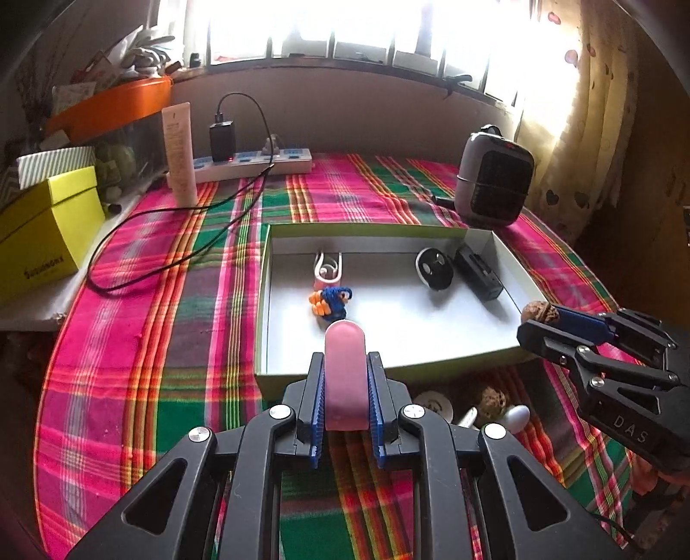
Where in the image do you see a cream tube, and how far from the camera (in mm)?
[179,155], 252 mm

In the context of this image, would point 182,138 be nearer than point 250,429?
No

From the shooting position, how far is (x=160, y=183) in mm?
375

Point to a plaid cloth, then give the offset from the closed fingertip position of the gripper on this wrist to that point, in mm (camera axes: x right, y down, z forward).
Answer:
(173,345), offset (-129, 5, 37)

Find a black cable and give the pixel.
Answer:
[196, 251]

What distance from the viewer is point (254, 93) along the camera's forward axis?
42.7 cm

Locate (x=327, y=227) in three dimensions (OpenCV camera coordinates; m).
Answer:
(-0.016, -0.058, 0.233)

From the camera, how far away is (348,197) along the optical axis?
1.116 ft

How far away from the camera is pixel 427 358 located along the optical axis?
7.22 inches

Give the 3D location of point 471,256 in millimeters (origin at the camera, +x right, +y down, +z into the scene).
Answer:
(124, -35, 239)

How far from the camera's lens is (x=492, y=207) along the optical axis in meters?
0.322

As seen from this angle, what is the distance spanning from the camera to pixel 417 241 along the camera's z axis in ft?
0.839

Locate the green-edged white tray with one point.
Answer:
(388, 368)

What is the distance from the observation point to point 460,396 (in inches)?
6.39

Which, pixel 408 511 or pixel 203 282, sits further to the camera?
pixel 203 282

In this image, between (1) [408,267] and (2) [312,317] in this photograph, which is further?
(1) [408,267]

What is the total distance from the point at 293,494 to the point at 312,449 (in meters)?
0.081

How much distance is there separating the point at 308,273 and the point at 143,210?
11.90 inches

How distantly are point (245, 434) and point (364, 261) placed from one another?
0.203 meters

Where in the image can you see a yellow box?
(43, 233)

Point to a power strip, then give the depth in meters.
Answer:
(255, 164), 0.371 meters

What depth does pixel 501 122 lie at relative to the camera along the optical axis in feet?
1.806

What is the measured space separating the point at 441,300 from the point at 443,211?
0.183m
